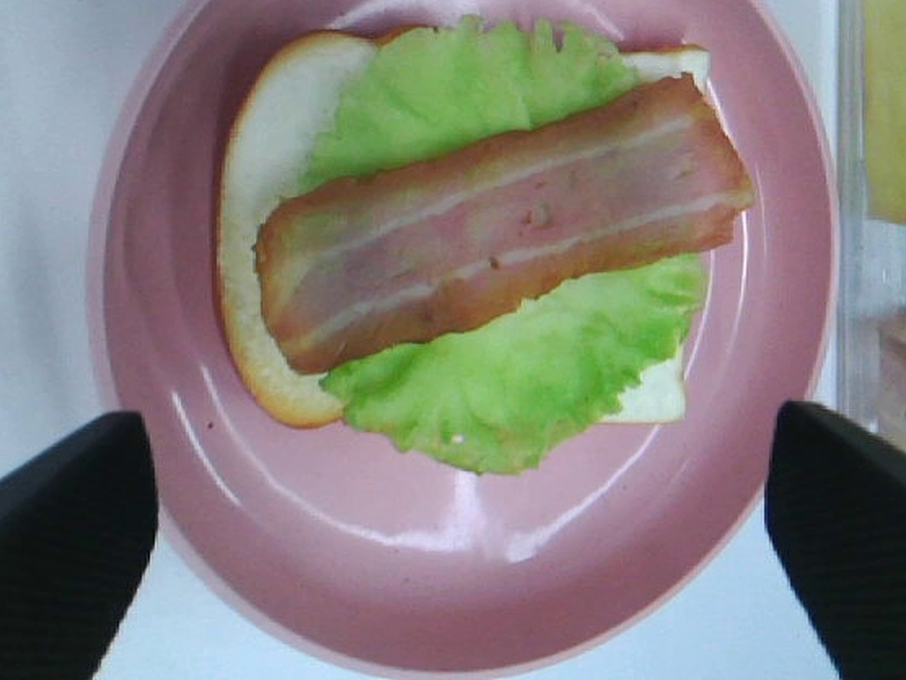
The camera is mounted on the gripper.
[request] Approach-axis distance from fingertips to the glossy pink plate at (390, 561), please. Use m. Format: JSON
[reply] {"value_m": 0.079}
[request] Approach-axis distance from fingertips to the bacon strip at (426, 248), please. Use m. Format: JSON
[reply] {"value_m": 0.076}
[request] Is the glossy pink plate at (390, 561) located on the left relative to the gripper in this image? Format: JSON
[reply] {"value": true}
